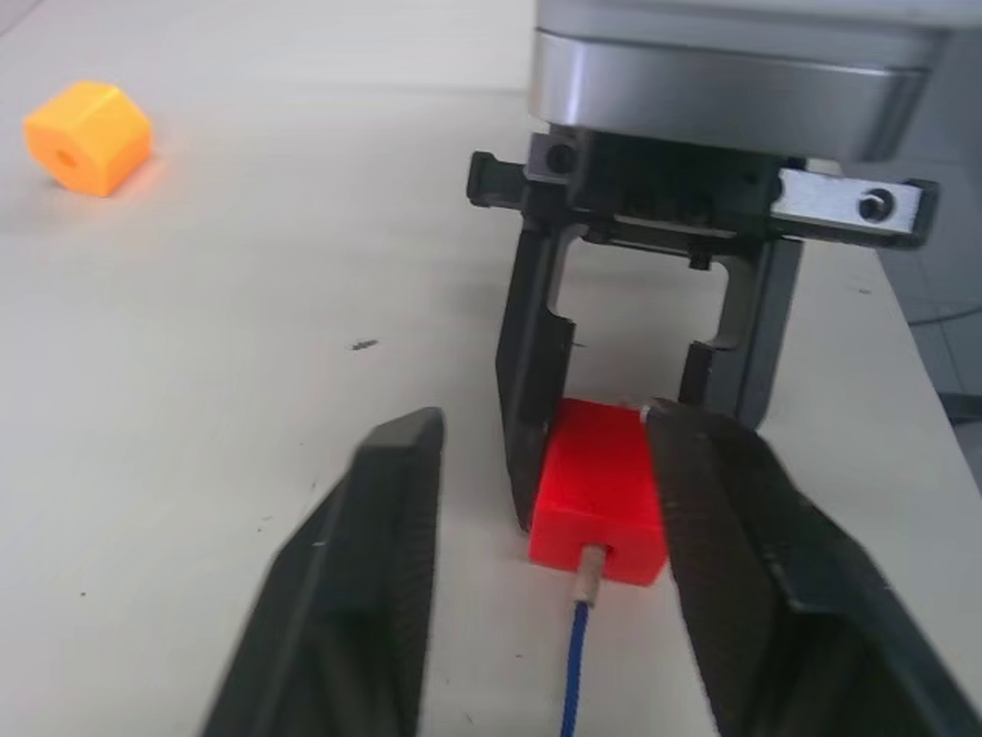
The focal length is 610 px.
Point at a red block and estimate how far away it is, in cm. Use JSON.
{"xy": [600, 487], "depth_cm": 12.4}
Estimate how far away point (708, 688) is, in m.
0.074
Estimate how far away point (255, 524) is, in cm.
14.8
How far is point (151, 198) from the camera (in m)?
0.234
